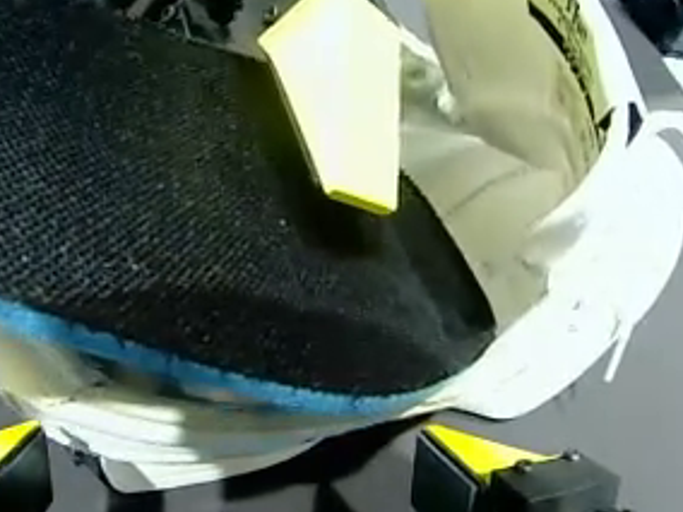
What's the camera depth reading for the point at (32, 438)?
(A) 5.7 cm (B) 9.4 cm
B
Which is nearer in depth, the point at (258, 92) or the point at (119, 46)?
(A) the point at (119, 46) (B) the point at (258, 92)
A
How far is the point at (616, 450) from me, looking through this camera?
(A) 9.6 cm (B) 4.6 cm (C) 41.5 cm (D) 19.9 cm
D
